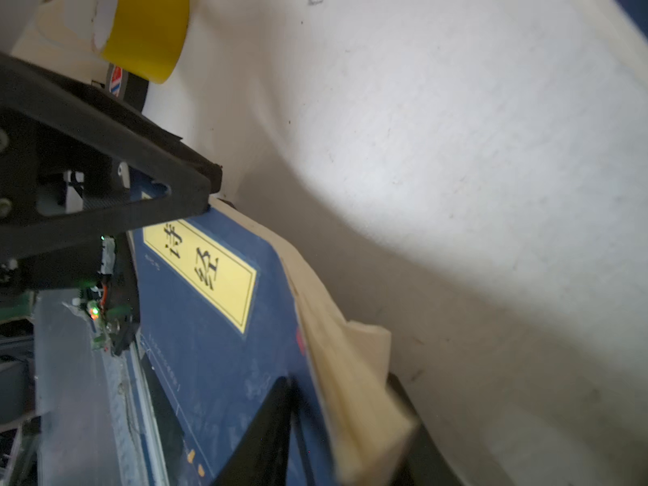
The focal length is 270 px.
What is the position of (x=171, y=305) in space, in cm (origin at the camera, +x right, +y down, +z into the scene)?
(-8.5, 3.2, 15.4)

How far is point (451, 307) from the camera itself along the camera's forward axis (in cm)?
9.4

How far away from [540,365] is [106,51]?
34.7 cm

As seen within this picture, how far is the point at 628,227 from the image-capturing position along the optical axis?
6.8cm

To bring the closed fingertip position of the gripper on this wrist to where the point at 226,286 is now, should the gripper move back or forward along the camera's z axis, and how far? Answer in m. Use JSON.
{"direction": "forward", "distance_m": 0.019}

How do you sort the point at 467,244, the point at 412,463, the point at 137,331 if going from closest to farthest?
the point at 412,463 < the point at 467,244 < the point at 137,331

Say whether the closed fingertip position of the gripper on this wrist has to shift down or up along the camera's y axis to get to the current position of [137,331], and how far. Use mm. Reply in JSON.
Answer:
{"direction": "down", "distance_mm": 29}

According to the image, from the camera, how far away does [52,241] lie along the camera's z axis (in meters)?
0.101

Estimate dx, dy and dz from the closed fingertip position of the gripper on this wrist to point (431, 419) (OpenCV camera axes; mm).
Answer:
(36, 10, 2)

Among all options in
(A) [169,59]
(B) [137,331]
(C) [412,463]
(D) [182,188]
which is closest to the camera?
(C) [412,463]

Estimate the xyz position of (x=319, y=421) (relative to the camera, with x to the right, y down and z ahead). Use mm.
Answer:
(-1, 47, 77)

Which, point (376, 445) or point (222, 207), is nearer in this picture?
point (376, 445)

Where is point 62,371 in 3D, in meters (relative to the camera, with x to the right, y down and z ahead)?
(-0.400, 0.182, 0.427)

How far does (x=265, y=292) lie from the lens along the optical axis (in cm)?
9.7

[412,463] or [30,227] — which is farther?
[30,227]

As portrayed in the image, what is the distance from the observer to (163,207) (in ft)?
0.379

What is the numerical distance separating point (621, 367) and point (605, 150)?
0.173ft

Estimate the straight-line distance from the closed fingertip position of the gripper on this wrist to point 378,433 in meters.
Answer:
0.033

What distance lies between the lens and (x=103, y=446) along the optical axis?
0.964ft

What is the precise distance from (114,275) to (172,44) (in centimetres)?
21.5

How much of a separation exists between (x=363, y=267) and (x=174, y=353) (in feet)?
0.397

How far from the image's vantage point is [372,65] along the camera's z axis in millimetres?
115

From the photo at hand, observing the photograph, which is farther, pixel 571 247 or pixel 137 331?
pixel 137 331

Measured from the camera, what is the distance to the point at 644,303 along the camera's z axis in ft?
0.215

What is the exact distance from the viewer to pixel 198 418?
141 millimetres

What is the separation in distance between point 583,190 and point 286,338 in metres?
0.095

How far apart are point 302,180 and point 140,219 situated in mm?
72
